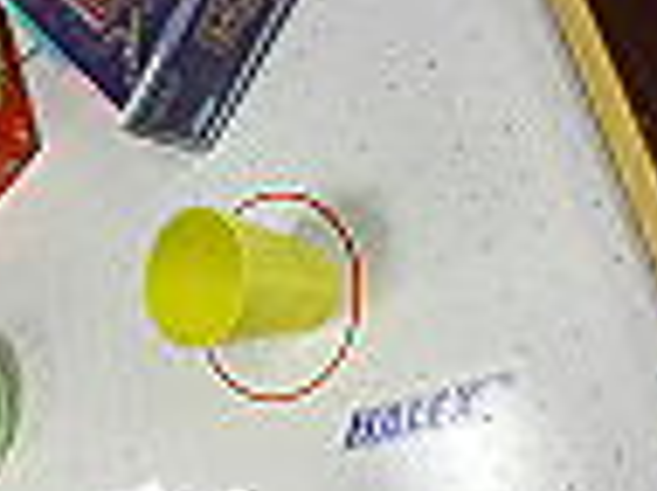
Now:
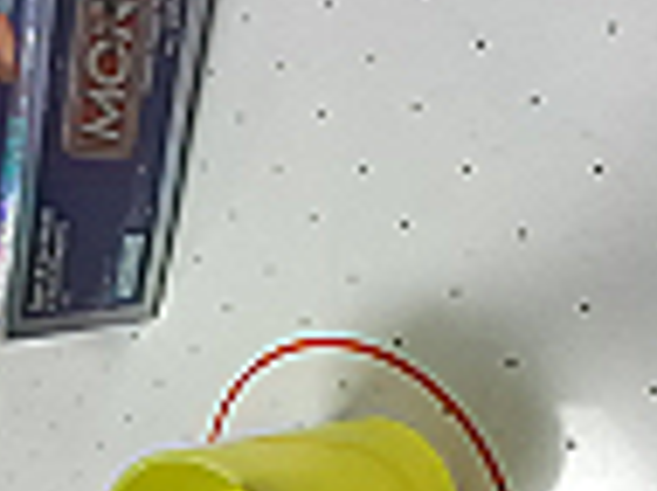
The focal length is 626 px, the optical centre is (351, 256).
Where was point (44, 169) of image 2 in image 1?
[182, 46]
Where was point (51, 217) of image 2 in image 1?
[177, 72]
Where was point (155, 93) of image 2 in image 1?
[254, 21]
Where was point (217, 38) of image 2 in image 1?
[302, 1]
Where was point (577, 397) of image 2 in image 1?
[408, 258]
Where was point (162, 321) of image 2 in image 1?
[210, 160]
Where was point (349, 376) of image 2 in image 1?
[305, 219]
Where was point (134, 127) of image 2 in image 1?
[235, 38]
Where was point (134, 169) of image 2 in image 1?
[227, 62]
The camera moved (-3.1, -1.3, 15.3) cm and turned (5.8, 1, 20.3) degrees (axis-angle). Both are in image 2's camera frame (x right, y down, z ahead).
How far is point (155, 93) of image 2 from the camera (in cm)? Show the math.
Match in image 1: (254, 21)
Lens distortion: small
Without the rotation = (254, 21) rotated by (-5.8, -1, -20.3) degrees = (183, 137)
Disparity in y = 137 - 93 = 44 px
Pixels from centre = 137 - 256 = -119 px
Depth = (focal length * move down - pixels from centre * move ahead) / disparity = (626 * (-1.3) - (-119) * 15.3) / 44 = (-813.8 - (-1820.7)) / 44 = 1006.9 / 44 = 22.9 cm
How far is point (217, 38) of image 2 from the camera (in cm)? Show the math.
Match in image 1: (302, 1)
Lens distortion: small
Without the rotation = (302, 1) rotated by (-5.8, -1, -20.3) degrees = (221, 104)
Disparity in y = 104 - 38 = 66 px
Pixels from centre = 104 - 256 = -152 px
Depth = (focal length * move down - pixels from centre * move ahead) / disparity = (626 * (-1.3) - (-152) * 15.3) / 66 = (-813.8 - (-2325.6)) / 66 = 1511.8 / 66 = 22.9 cm
